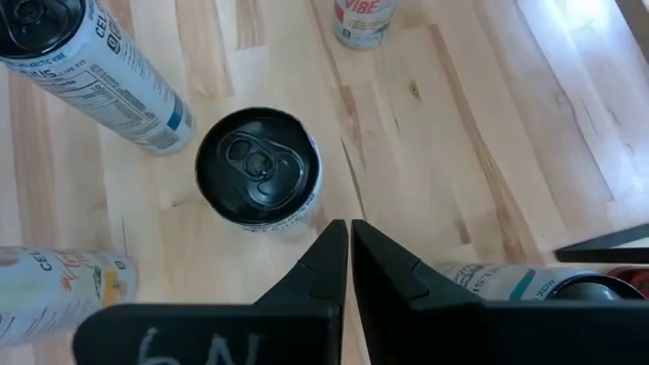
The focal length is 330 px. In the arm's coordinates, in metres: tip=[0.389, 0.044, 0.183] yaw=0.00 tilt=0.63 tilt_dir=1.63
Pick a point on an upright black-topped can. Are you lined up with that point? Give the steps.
Upright black-topped can: at (257, 166)
Spot straight below the gripper: (344, 257)
Gap right in the picture ≈ -0.041 m
Gap up in the picture ≈ 0.034 m
Picture right, in the arm's axes = (cos(yaw), sin(yaw)) = (cos(0.00), sin(0.00)) = (1.000, 0.000)
Picture up, in the arm's axes = (-sin(yaw), cos(yaw)) = (0.000, 1.000)
Move = gap right × picture right + gap up × picture up = -0.041 × (1.000, 0.000) + 0.034 × (0.000, 1.000) = (-0.041, 0.034) m
New position = tip + move = (0.389, 0.044) + (-0.041, 0.034) = (0.348, 0.078) m
Length of the move = √((-0.041)² + 0.034²) = 0.053 m
Lined up (within 0.02 m)? 0.053 ≥ 0.02, so no
